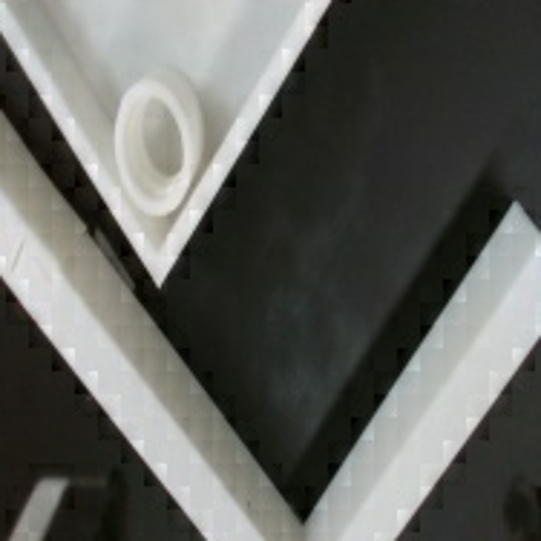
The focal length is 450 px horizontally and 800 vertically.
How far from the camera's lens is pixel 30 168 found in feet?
0.732

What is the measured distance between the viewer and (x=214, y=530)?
235mm

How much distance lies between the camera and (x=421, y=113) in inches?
8.29

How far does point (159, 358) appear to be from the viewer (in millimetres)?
233

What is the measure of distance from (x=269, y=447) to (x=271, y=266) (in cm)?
6.1

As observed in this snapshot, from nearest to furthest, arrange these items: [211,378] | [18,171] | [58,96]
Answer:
[58,96] → [18,171] → [211,378]

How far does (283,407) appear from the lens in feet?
0.811

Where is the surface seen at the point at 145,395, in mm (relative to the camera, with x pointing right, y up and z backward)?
(-60, -34, -220)

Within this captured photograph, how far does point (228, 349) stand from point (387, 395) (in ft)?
0.282

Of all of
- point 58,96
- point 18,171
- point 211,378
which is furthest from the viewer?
point 211,378

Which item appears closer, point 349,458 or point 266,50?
point 266,50

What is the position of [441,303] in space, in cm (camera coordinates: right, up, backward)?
(8.7, -0.9, -22.9)

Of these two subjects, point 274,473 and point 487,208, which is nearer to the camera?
point 487,208

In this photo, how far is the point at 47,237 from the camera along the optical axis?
212 mm

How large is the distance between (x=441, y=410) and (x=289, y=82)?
0.113 metres

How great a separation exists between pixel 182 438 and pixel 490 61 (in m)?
0.175

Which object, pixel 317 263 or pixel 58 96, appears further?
pixel 317 263

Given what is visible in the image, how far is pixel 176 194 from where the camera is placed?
0.195m

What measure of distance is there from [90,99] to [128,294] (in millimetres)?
58

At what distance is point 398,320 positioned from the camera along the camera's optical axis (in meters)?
0.232

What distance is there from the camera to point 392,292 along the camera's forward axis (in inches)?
9.03

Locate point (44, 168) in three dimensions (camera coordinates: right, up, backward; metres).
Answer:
(-0.111, 0.028, -0.230)

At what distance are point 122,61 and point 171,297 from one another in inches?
2.73
